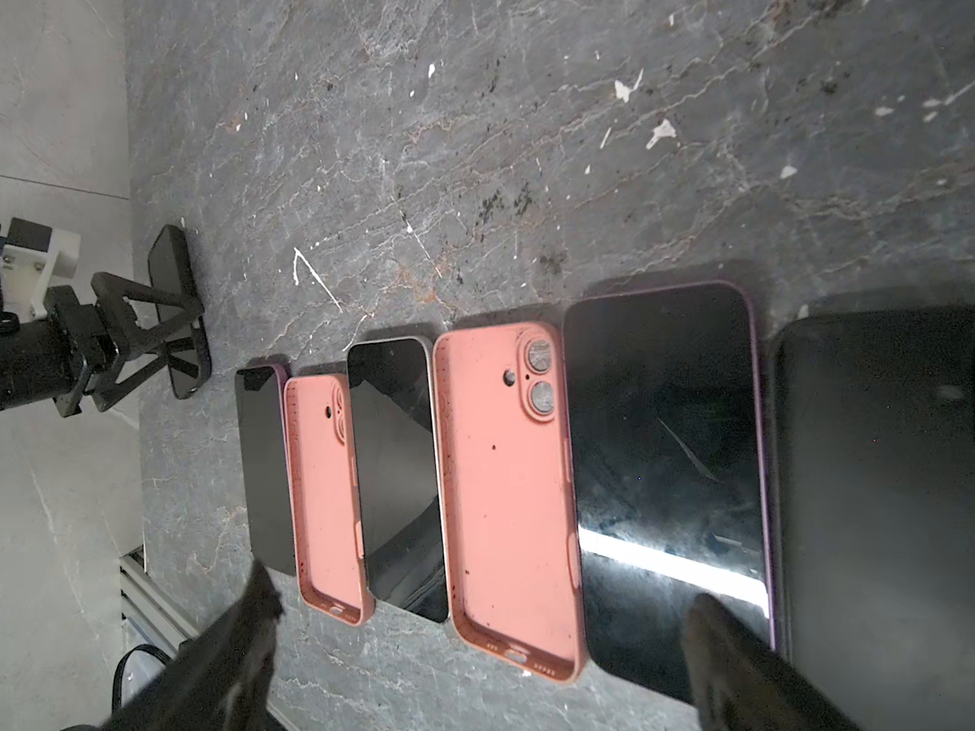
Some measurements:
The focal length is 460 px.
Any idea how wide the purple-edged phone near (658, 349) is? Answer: It's about 72 millimetres across.
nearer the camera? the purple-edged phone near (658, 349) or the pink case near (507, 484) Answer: The purple-edged phone is closer.
